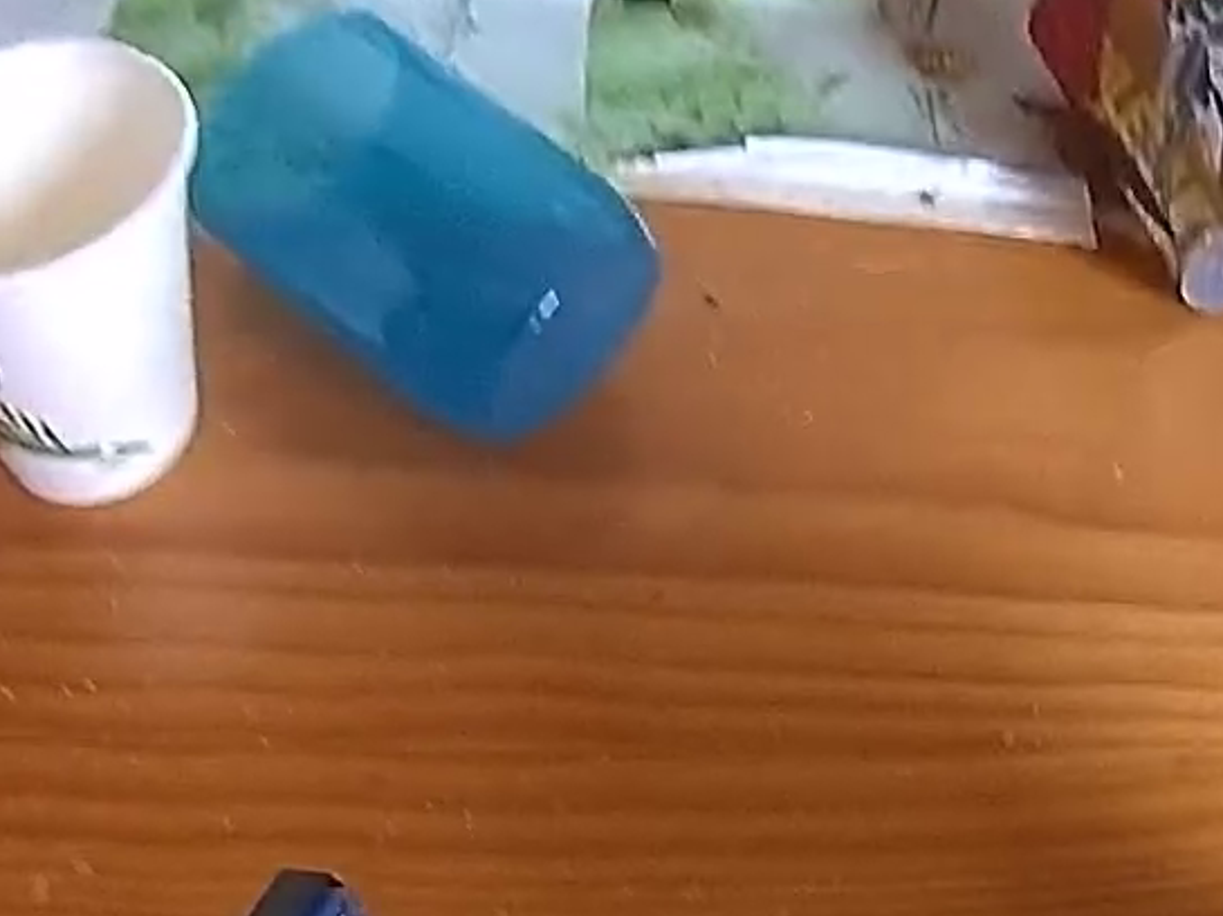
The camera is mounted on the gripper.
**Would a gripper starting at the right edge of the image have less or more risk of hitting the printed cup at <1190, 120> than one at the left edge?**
more

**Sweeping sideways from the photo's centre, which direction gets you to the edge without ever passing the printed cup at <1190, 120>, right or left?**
left

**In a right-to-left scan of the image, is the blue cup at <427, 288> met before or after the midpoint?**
after

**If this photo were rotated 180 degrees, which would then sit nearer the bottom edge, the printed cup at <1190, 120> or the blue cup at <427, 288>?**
the printed cup

